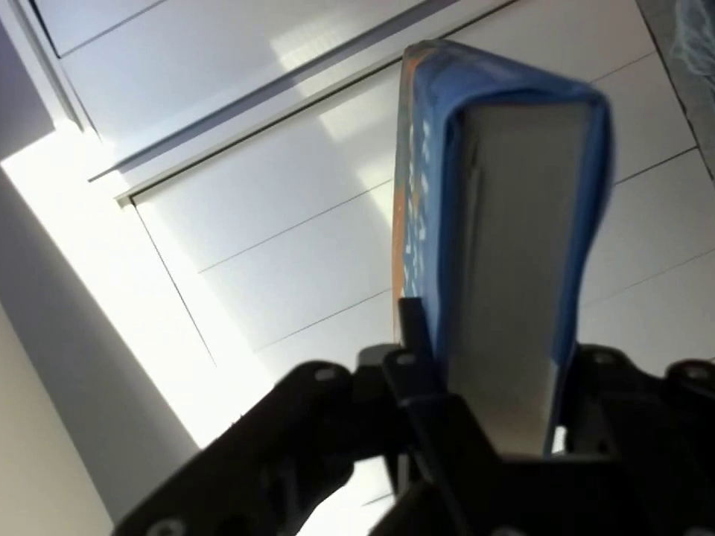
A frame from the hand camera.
Prompt: Need depth of the spot at column 301, row 249 from the camera. Report lengths in centimeters. Tell me briefly.
Response: Estimated at 227 centimeters.

Prompt: Depth estimate for the spot at column 678, row 202, please. Report lengths in centimeters. Answer in a sentence.
Response: It's 209 centimeters away.

Prompt: Camera distance of the spot at column 670, row 249 (centimeters)? Answer in a sentence.
Response: I'd say 211 centimeters.

Prompt: From where this photo was taken, how far away is the spot at column 334, row 48 (centimeters)? Tell me briefly.
Response: About 214 centimeters.

Prompt: please estimate depth for the spot at column 622, row 249
Report lengths in centimeters. Tell me briefly.
Response: Around 214 centimeters.

Prompt: Nearer to camera: the spot at column 198, row 492, or the spot at column 250, row 364? Answer in a sentence.
Response: The spot at column 198, row 492 is in front.

Prompt: The spot at column 301, row 249 to the spot at column 670, row 249, how far (centimeters)? Answer in a sentence.
Response: It's about 147 centimeters.

